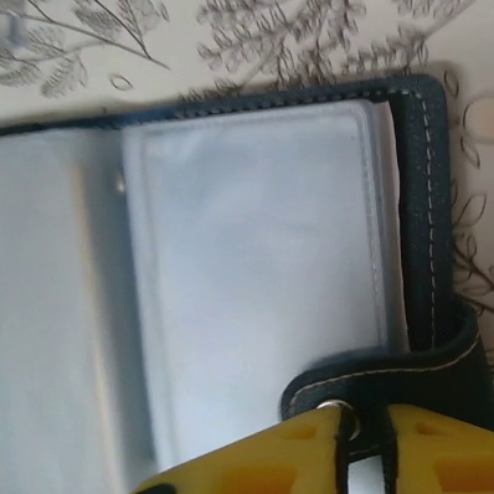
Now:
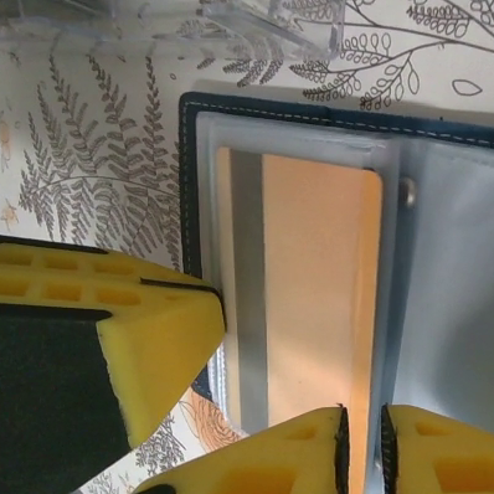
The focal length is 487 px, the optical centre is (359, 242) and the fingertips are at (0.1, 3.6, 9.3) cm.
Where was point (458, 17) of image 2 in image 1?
[113, 23]
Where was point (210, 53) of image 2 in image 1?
out of view
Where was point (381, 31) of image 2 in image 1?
[56, 27]
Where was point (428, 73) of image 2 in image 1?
[94, 69]
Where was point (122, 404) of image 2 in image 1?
out of view
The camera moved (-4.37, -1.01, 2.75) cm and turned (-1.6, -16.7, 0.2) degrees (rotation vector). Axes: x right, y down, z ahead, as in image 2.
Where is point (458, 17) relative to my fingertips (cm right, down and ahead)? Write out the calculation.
Match in image 1: (113, 23)
Lens distortion: small
Corrected for the turn = (113, 23) rotated by (1.6, 16.7, -0.2) degrees = (270, 29)
Shift in x = 270 - 458 = -188 px
Pixels from centre = 270 - 359 = -89 px
Depth = (focal length × move right - pixels from centre × move ahead) / shift = (487 × (-4.37) - (-89) × 2.75) / (-188) = (-2128.19 - (-244.75)) / (-188) = -1883.44 / (-188) = 10.0 cm
Right of the camera = (x - centre x) × depth / focal length = (458 - 359) × 10.0 / 487 = 2.0 cm
Down from the camera = (y - centre y) × depth / focal length = (17 - 242) × 10.0 / 487 = -4.6 cm
Offset = (right, down, depth) - fingertips = (2.0, -4.6, 10.0) - (0.1, 3.6, 9.3) = (1.9, -8.2, 0.7) cm
Would the fingertips close on that exact spot? no
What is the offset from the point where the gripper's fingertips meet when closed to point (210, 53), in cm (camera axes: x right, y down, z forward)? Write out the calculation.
Match in image 1: out of view, so can't triangulate
Estimated depth ≈ 14.3 cm
Right of the camera = (x - centre x) × depth / focal length = (210 - 359) × 14.3 / 487 = -4.4 cm
Down from the camera = (y - centre y) × depth / focal length = (53 - 242) × 14.3 / 487 = -5.5 cm
Offset = (right, down, depth) - fingertips = (-4.4, -5.5, 14.3) - (0.1, 3.6, 9.3) = (-4.5, -9.1, 5.0) cm
Would the fingertips close on that exact spot? no
